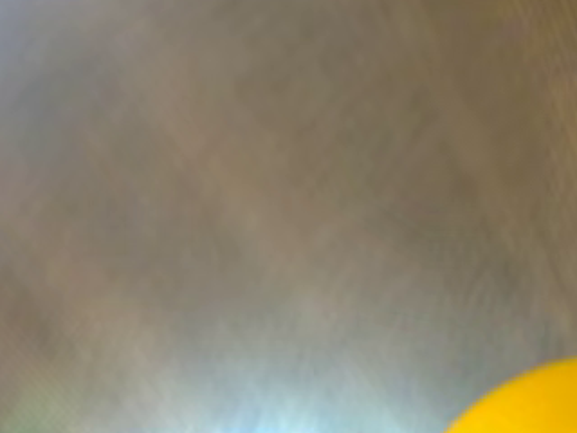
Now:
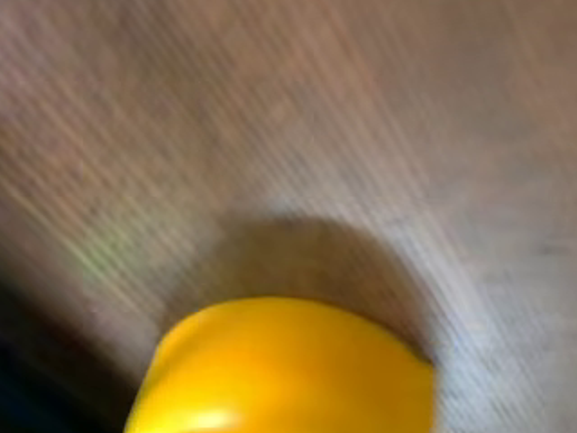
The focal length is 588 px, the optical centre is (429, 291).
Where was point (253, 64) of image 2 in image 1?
[76, 341]
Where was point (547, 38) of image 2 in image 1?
[215, 329]
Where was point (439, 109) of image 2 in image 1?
[169, 359]
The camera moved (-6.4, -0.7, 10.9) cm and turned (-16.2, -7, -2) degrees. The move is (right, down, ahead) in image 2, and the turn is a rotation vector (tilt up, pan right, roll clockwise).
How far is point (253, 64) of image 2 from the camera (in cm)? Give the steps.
Same point in image 1: (76, 341)
Lens distortion: small
Without the rotation = (76, 341) rotated by (16.2, 7, 2) degrees = (164, 164)
Disparity in y = 164 - 64 = 100 px
Pixels from centre = 164 - 291 = -127 px
Depth = (focal length * move down - pixels from centre * move ahead) / disparity = (588 * (-0.7) - (-127) * 10.9) / 100 = (-411.6 - (-1384.3)) / 100 = 972.7 / 100 = 9.7 cm
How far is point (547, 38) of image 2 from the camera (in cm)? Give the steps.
Same point in image 1: (215, 329)
Lens distortion: small
Without the rotation = (215, 329) rotated by (16.2, 7, 2) degrees = (291, 156)
Disparity in x = 291 - 547 = -256 px
Pixels from centre = 291 - 429 = -138 px
Depth = (focal length * move right - pixels from centre * move ahead) / disparity = (588 * (-6.4) - (-138) * 10.9) / (-256) = (-3763.2 - (-1504.2)) / (-256) = -2259 / (-256) = 8.8 cm
